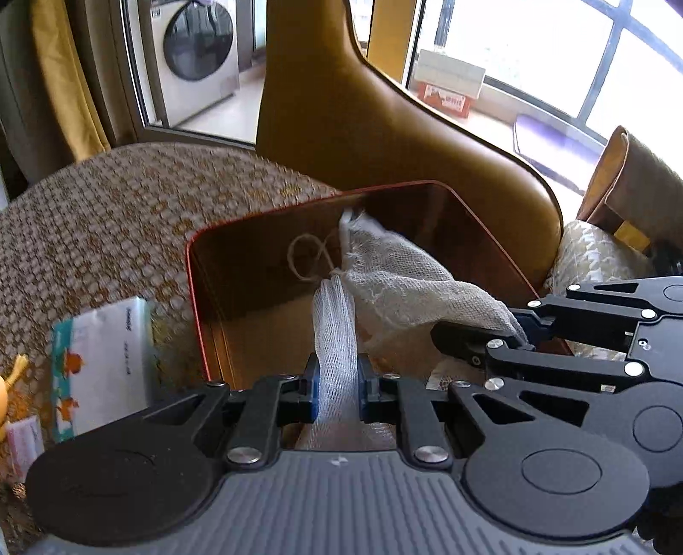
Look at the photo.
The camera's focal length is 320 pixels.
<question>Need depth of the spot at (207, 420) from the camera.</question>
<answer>Roughly 0.071 m</answer>
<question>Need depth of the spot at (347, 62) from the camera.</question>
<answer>Roughly 0.451 m</answer>
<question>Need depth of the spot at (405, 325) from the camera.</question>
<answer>Roughly 0.157 m</answer>
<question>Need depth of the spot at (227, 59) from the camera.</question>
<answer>Roughly 1.416 m</answer>
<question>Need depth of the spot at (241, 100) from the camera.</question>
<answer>Roughly 1.615 m</answer>
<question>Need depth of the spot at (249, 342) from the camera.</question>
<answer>Roughly 0.206 m</answer>
